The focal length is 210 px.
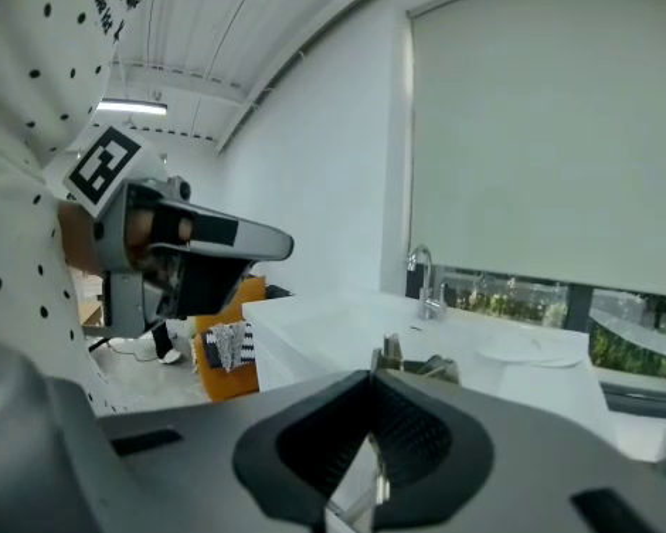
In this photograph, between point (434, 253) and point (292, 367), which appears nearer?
point (292, 367)

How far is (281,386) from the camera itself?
0.65 meters

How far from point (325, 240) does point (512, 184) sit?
3.045 feet

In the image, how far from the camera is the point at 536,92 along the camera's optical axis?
429 millimetres

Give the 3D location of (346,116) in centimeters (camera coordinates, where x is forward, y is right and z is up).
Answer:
(101.0, 4.5, 80.0)

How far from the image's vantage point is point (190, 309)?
172mm

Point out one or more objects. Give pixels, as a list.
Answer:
- fitting (408,363)

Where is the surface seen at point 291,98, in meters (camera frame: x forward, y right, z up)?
(1.530, -0.401, 1.385)

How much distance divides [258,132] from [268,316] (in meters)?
2.23

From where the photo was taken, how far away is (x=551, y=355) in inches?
12.21

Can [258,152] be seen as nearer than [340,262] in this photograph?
No

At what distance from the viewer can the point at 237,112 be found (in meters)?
2.39

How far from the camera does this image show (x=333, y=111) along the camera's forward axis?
1.09 meters

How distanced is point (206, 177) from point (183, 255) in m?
4.36

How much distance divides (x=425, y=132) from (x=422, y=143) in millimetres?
59

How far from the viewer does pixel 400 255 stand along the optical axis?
3.167ft

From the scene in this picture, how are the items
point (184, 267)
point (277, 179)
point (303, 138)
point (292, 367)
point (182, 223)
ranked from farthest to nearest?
point (277, 179), point (303, 138), point (292, 367), point (184, 267), point (182, 223)

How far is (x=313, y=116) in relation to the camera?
49.43 inches
